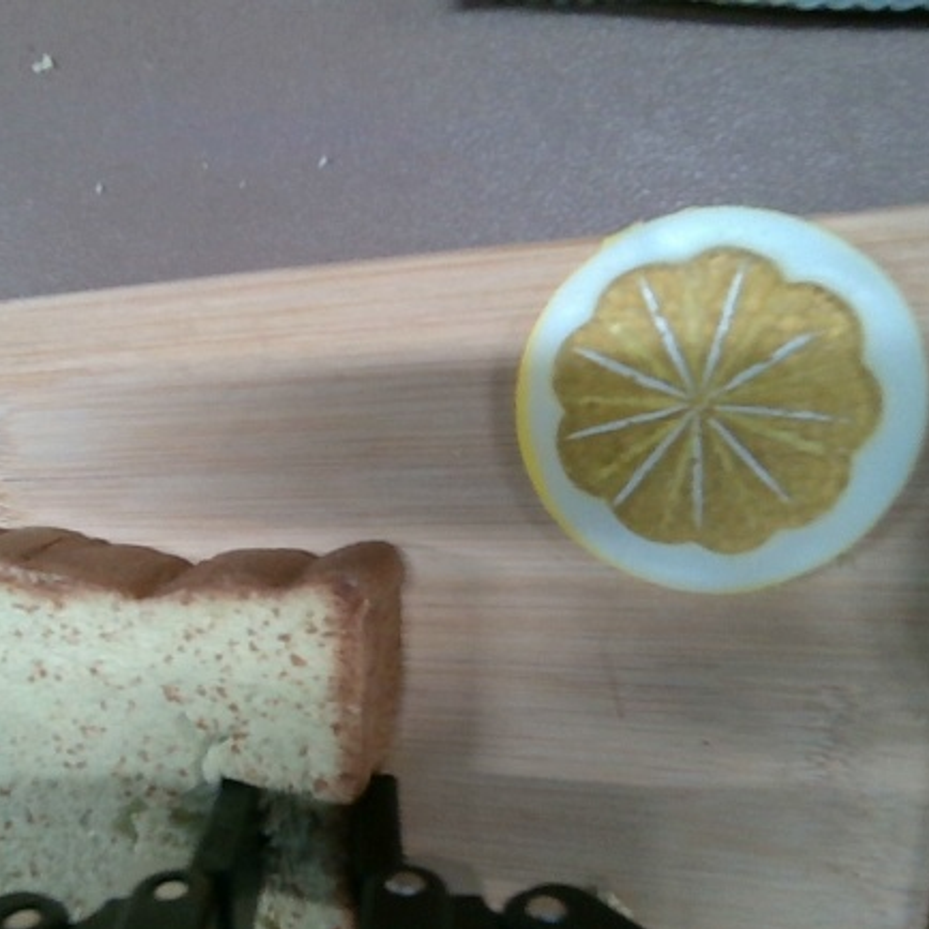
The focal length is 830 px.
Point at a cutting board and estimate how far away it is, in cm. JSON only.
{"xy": [733, 760], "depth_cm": 14.0}
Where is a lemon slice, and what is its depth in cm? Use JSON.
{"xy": [724, 384], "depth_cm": 12.4}
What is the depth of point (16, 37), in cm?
16.1
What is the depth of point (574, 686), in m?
0.14
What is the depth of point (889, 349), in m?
0.12
